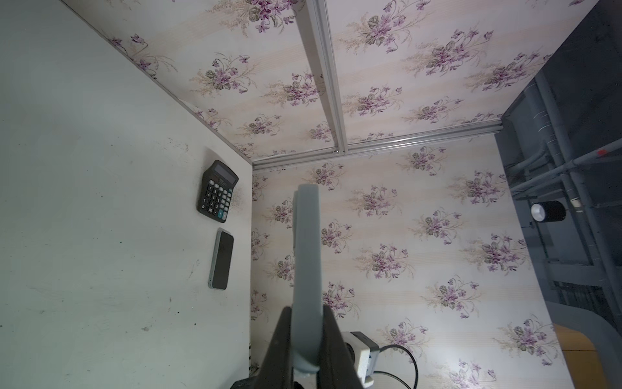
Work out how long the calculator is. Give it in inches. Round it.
about 6 in
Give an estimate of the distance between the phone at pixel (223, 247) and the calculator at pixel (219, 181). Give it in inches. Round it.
about 7 in
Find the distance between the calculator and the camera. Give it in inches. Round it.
about 25 in
